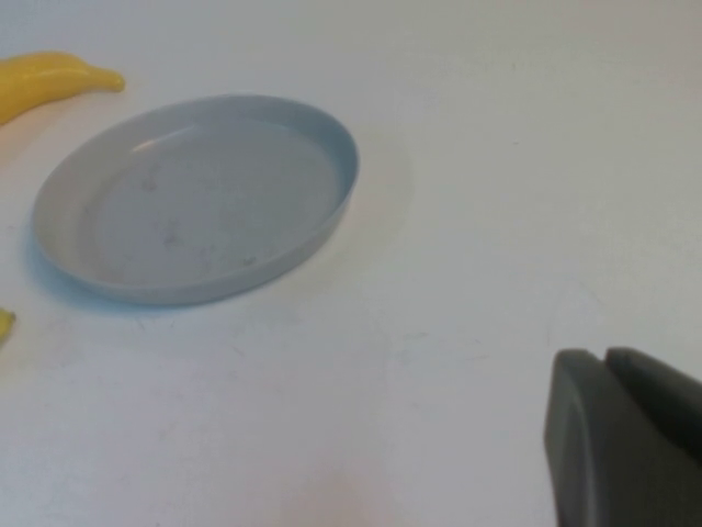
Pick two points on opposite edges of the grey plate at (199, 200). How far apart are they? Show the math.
True size ~ 18.3 cm
Edge pixels: (43, 252), (354, 148)
Size in the image = sqrt((354 - 43)**2 + (252 - 148)**2) = 328 px
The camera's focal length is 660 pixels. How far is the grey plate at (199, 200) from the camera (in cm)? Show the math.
Distance from the camera = focal length * true size / size in the image = 660 * 18.3 / 328 = 36.8 cm
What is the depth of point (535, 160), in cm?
39.9
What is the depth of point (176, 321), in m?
0.327
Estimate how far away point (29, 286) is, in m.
0.357
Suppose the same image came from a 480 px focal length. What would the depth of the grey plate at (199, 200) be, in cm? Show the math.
Distance from the camera = focal length * true size / size in the image = 480 * 18.3 / 328 = 26.8 cm
